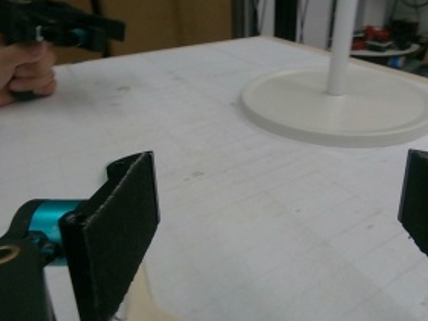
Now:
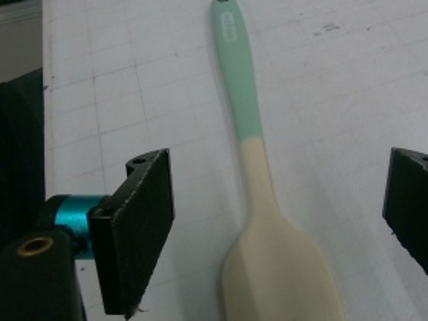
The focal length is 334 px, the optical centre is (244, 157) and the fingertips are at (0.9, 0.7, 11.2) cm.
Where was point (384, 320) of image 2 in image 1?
out of view
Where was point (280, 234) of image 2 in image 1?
out of view
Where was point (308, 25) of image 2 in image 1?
[180, 174]
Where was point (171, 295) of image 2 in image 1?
out of view
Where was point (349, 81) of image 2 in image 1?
[212, 204]
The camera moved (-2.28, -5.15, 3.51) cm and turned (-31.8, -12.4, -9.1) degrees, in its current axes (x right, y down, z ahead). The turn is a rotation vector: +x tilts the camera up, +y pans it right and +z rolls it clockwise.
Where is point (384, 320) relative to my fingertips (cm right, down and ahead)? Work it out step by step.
In image 1: out of view, so can't triangulate
Depth by eye ≈ 11.8 cm
Right of the camera = (x − centre x) × depth ÷ focal length = (384 − 244) × 11.8 ÷ 334 = 4.9 cm
Down from the camera = (y − centre y) × depth ÷ focal length = (320 − 157) × 11.8 ÷ 334 = 5.8 cm
From the fingertips = (right, down, depth) − fingertips = (4.9, 5.8, 11.8) − (0.9, 0.7, 11.2) = (4.0, 5.1, 0.6) cm
Between the fingers? no
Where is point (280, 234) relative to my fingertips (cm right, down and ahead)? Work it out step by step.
In image 1: out of view, so can't triangulate
Depth by eye ≈ 13.2 cm
Right of the camera = (x − centre x) × depth ÷ focal length = (280 − 244) × 13.2 ÷ 334 = 1.4 cm
Down from the camera = (y − centre y) × depth ÷ focal length = (234 − 157) × 13.2 ÷ 334 = 3.0 cm
From the fingertips = (right, down, depth) − fingertips = (1.4, 3.0, 13.2) − (0.9, 0.7, 11.2) = (0.5, 2.3, 2.0) cm
Between the fingers? no
